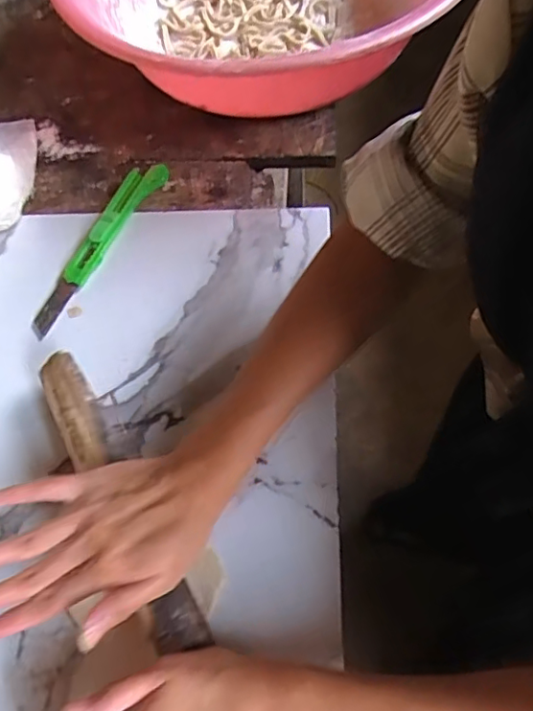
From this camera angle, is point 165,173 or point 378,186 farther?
point 165,173

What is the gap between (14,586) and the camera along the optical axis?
1.121ft

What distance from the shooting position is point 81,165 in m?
0.573

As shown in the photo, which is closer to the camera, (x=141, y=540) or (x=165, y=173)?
(x=141, y=540)

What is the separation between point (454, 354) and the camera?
1362mm

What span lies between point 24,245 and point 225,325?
21.2cm

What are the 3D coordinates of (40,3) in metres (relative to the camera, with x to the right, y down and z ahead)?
(-0.271, -0.422, 0.663)

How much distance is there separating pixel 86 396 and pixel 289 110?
1.109 feet

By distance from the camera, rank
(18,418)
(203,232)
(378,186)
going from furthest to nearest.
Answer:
1. (203,232)
2. (18,418)
3. (378,186)

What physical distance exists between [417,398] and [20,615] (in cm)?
114.0

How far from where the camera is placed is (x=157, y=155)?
572 mm

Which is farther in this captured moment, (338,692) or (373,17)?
(373,17)

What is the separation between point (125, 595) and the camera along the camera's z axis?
33.4 cm

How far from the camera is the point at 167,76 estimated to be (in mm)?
478

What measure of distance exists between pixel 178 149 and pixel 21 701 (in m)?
0.476

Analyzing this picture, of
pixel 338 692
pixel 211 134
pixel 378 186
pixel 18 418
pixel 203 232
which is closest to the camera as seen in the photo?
pixel 338 692

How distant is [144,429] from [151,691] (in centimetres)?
18.0

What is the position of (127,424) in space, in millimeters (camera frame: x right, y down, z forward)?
(-108, 53, 443)

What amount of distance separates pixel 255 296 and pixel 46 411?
0.629 ft

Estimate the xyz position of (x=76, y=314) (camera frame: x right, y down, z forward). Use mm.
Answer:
(-162, -35, 485)

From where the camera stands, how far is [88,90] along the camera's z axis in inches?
24.31

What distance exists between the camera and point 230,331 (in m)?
0.469

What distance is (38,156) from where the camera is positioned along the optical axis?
572 mm
